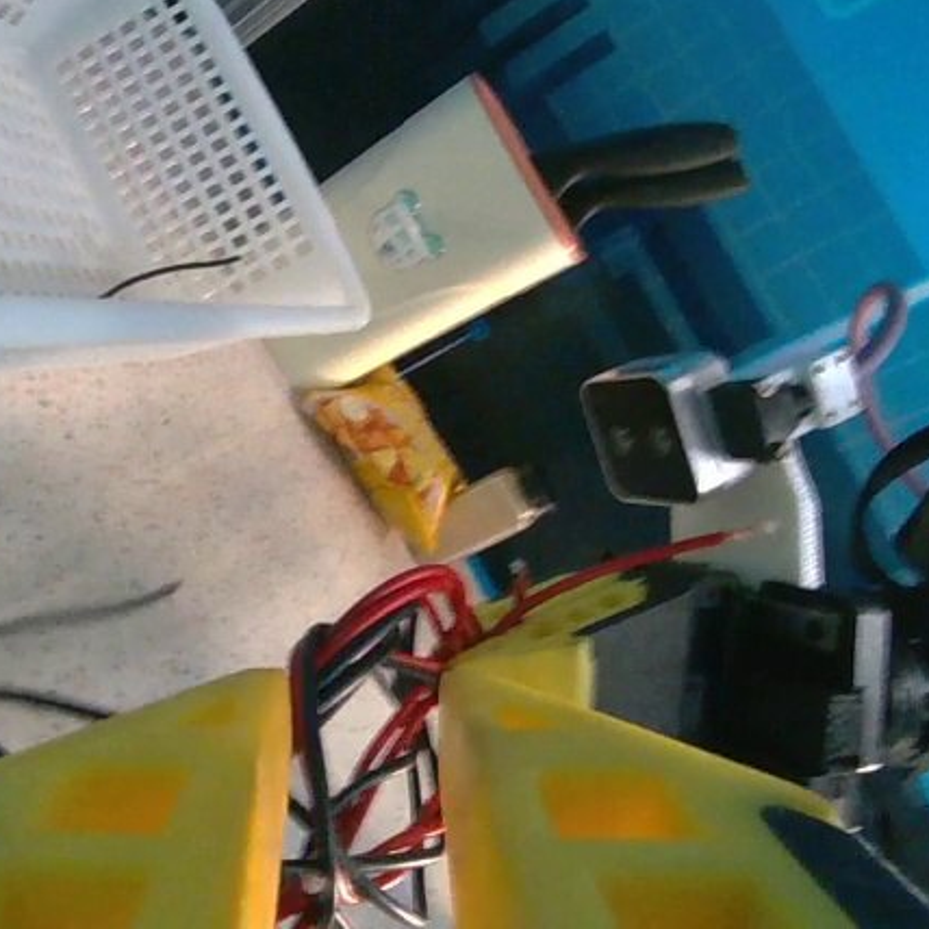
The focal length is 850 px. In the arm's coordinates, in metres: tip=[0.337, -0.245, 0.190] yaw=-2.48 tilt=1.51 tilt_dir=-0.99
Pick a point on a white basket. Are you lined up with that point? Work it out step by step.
White basket: pixel (83, 137)
Going straight down, the gripper lands: left of the image
Gap right in the image ≈ -0.054 m (measured parallel to the ground, though from here the point appears right of the landing spot)
Gap up in the image ≈ 0.399 m
Image right, in the arm's axes = (cos(yaw), sin(yaw)) = (cos(-2.48), sin(-2.48)) = (-0.789, -0.614)
Image up, in the arm's axes = (-sin(yaw), cos(yaw)) = (0.614, -0.789)
Move = gap right × image right + gap up × image up = -0.054 × (-0.789, -0.614) + 0.399 × (0.614, -0.789) = (0.288, -0.282) m
New position = tip + move = (0.337, -0.245) + (0.288, -0.282) = (0.625, -0.527) m
Length of the move = √(0.288² + (-0.282)²) = 0.403 m
Lined up (within 0.02 m)? 0.403 ≥ 0.02, so no
